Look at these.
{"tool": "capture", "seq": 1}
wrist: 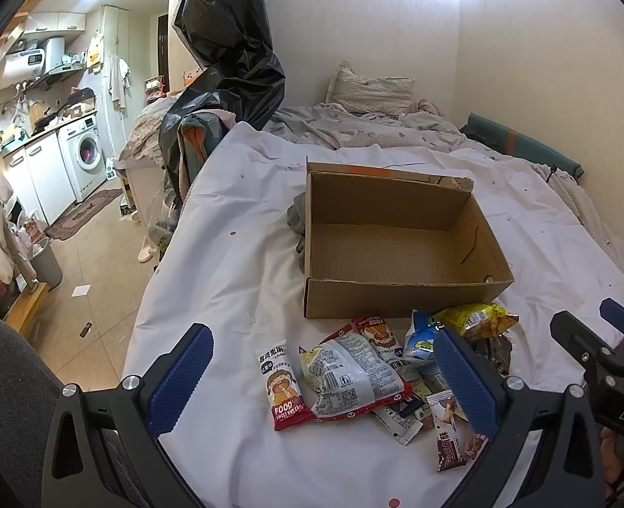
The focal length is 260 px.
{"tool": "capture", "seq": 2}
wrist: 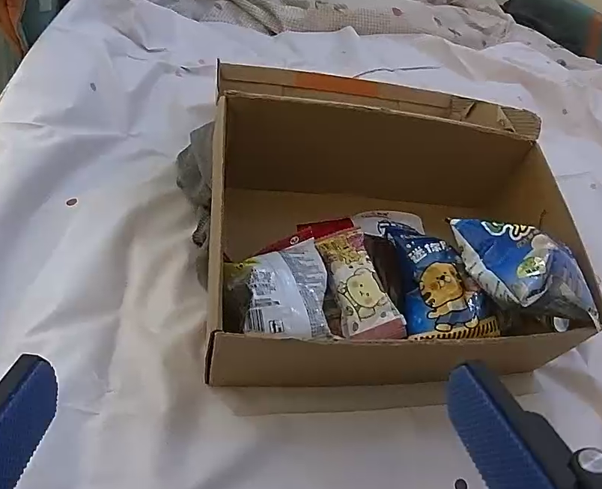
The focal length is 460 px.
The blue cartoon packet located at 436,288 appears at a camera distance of 31.9 cm.
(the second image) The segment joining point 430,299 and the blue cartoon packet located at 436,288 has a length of 0.9 cm.
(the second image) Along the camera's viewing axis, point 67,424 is 24.4 cm out.
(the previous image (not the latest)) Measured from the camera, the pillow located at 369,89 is 136.6 cm away.
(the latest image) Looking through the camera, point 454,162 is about 38.8 cm away.
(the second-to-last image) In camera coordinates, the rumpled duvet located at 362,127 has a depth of 100.0 cm.
